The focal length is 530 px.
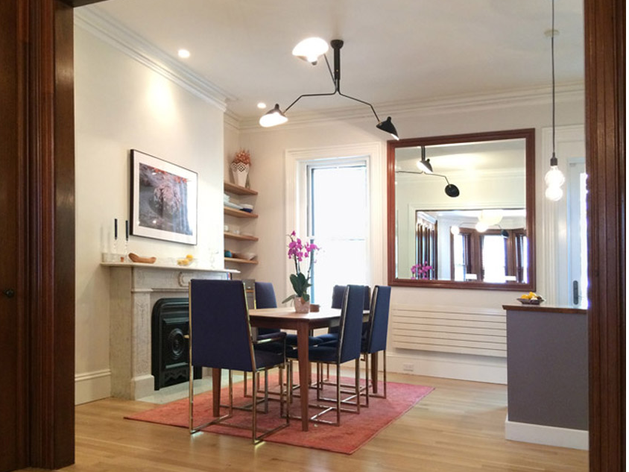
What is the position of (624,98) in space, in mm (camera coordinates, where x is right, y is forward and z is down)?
(945, 1606, -418)

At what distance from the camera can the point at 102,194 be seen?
420 cm

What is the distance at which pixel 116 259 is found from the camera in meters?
4.24

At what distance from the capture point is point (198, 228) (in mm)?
5509

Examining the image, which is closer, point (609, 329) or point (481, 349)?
point (609, 329)

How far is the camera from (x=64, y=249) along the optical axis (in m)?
2.71

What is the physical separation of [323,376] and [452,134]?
2.96 metres

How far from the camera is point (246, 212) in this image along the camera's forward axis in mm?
6487

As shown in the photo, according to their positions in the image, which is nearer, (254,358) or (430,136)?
(254,358)

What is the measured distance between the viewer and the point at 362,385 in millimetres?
4981

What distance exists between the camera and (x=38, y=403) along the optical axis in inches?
102

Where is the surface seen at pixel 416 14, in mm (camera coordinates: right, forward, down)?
(776, 4004, -1688)

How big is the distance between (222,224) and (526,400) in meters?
3.72

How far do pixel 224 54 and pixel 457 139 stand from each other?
2.66 m

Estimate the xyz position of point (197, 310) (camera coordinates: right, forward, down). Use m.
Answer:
(-0.74, 3.32, 0.47)

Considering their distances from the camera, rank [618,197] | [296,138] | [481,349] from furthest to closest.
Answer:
[296,138]
[481,349]
[618,197]

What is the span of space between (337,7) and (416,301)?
325cm

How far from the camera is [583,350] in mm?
3157

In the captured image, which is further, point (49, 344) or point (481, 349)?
point (481, 349)

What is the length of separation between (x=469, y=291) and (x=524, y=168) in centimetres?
142

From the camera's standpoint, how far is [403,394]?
4609mm

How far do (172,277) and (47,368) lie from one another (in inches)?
83.1

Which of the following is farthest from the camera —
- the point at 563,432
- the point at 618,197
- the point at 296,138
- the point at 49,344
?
the point at 296,138
